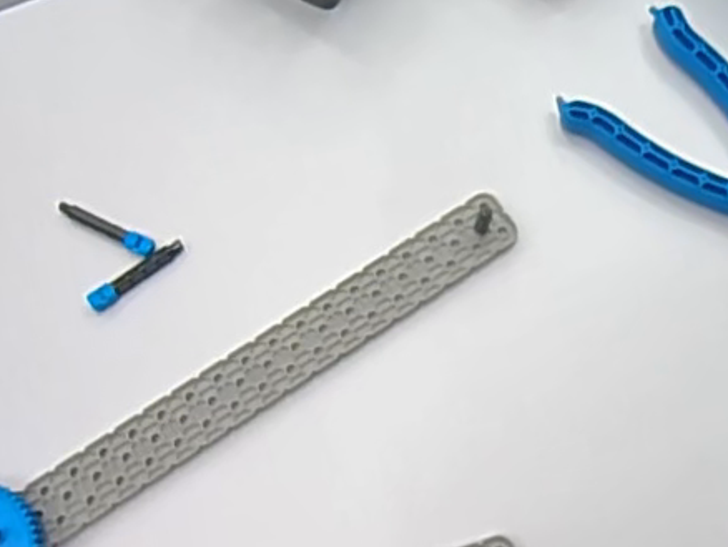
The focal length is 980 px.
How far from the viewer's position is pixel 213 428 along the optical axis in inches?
14.88

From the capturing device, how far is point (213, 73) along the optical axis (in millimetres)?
420

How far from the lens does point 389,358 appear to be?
15.20 inches

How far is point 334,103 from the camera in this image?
42.0 centimetres

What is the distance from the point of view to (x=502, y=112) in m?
0.418

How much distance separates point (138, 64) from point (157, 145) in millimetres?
41

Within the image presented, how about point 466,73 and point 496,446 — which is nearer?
point 496,446

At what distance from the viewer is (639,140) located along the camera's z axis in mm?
400

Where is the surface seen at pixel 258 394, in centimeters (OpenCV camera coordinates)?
(-4.1, 4.7, 38.1)

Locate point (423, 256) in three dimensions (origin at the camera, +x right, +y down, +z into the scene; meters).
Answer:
(0.024, -0.007, 0.395)

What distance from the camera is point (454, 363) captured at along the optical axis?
0.383m

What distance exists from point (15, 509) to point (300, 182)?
16.8 cm

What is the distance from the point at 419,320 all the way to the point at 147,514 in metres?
0.128

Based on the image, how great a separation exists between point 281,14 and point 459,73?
8.3cm

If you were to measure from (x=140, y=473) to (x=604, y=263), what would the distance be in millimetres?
198

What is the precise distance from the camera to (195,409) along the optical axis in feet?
1.244

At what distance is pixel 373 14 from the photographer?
43.1 centimetres

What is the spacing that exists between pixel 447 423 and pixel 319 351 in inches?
2.23

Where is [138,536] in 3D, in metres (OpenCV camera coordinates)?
(-0.084, 0.098, 0.370)
